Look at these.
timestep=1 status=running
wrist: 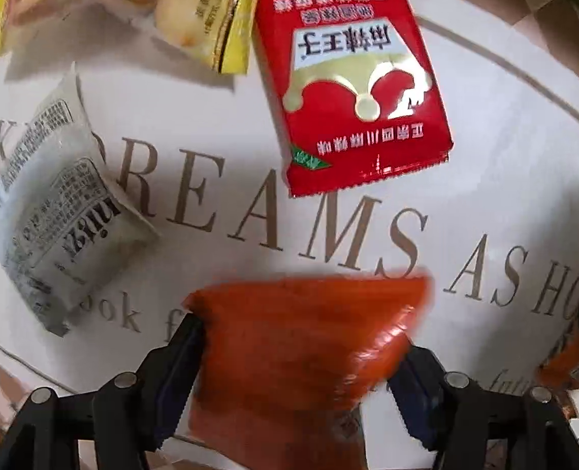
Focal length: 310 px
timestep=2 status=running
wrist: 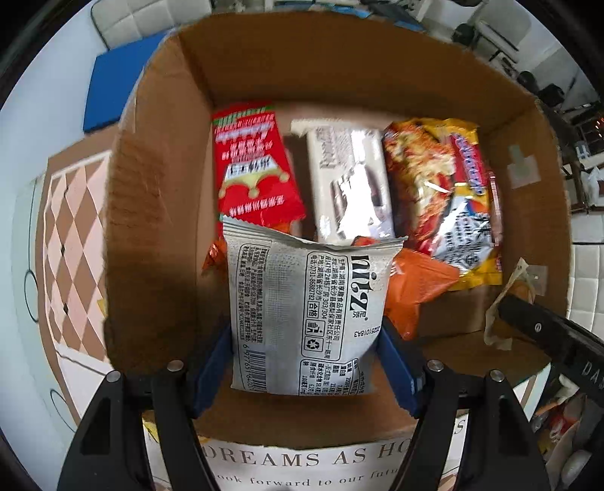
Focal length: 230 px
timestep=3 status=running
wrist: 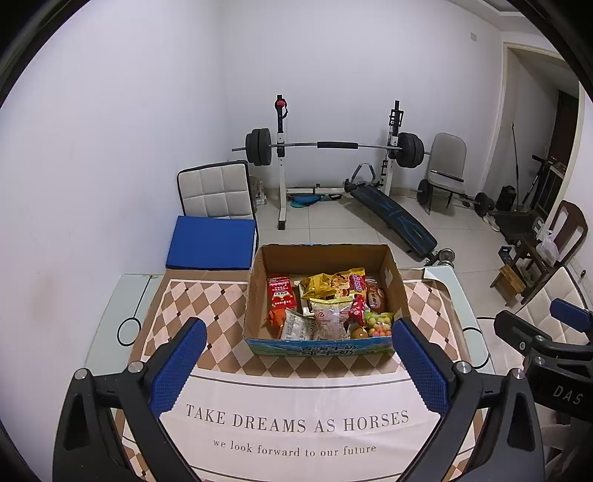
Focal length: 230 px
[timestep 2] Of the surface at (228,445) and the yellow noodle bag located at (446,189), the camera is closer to the surface at (228,445).
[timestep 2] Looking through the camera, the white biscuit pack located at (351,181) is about 15.6 cm away.
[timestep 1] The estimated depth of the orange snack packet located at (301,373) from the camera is 8.6 cm.
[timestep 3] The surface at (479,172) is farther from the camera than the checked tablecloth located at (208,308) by 140.1 cm.
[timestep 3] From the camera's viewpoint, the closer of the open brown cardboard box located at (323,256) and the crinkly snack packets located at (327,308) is the crinkly snack packets.
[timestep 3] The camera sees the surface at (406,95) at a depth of 153.7 cm.
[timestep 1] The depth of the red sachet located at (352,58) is 8.4 cm.
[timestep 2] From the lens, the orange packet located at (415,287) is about 13.6 cm away.
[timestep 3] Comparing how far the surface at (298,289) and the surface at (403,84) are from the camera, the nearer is the surface at (298,289).
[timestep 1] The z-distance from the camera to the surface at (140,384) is 7.2 cm.
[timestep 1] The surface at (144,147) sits 9.8 cm from the camera.
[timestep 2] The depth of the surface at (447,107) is 16.9 cm.
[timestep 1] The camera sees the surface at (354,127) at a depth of 9.0 cm.
